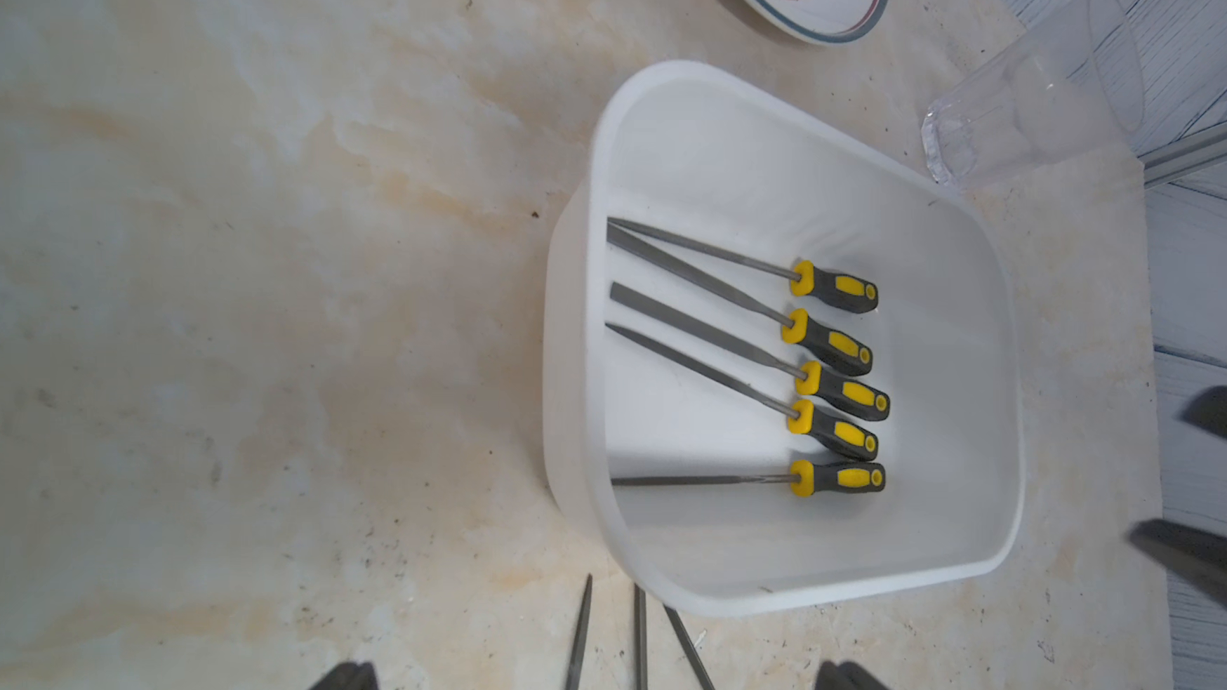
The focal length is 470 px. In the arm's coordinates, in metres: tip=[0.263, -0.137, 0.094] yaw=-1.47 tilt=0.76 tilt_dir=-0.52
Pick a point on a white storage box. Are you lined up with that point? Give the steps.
White storage box: at (714, 163)
Spot straight below the gripper: (462, 578)
Gap right in the picture ≈ 0.084 m
Gap up in the picture ≈ 0.147 m
Picture right, in the arm's axes = (cos(yaw), sin(yaw)) = (cos(-1.47), sin(-1.47)) = (0.101, -0.995)
Picture up, in the arm's axes = (-sin(yaw), cos(yaw)) = (0.995, 0.101)
Move = gap right × picture right + gap up × picture up = 0.084 × (0.101, -0.995) + 0.147 × (0.995, 0.101) = (0.155, -0.069) m
Goal = tip + move = (0.263, -0.137) + (0.155, -0.069) = (0.418, -0.206) m
Length of the move = √(0.155² + (-0.069)²) = 0.170 m
Lined up (within 0.02 m)? 0.170 ≥ 0.02, so no
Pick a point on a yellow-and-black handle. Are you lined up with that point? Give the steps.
Yellow-and-black handle: at (844, 291)
Spot straight below the gripper: (462, 578)
Gap right in the picture ≈ 0.191 m
Gap up in the picture ≈ 0.121 m
Picture right, in the arm's axes = (cos(yaw), sin(yaw)) = (cos(-1.47), sin(-1.47)) = (0.101, -0.995)
Picture up, in the arm's axes = (-sin(yaw), cos(yaw)) = (0.995, 0.101)
Move = gap right × picture right + gap up × picture up = 0.191 × (0.101, -0.995) + 0.121 × (0.995, 0.101) = (0.140, -0.178) m
Goal = tip + move = (0.263, -0.137) + (0.140, -0.178) = (0.403, -0.315) m
Length of the move = √(0.140² + (-0.178)²) = 0.226 m
Lined up (within 0.02 m)? 0.226 ≥ 0.02, so no
